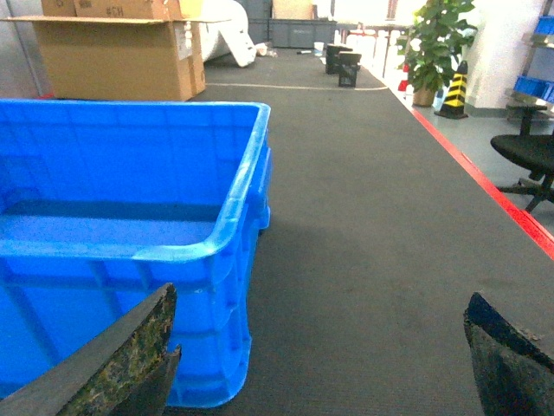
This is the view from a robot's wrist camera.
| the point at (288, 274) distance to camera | 0.44 m |
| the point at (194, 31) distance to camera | 1.22 m |
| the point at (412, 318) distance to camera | 0.38 m |
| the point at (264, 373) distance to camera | 0.32 m |
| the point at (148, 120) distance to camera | 0.48 m |
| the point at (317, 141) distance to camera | 0.88 m |
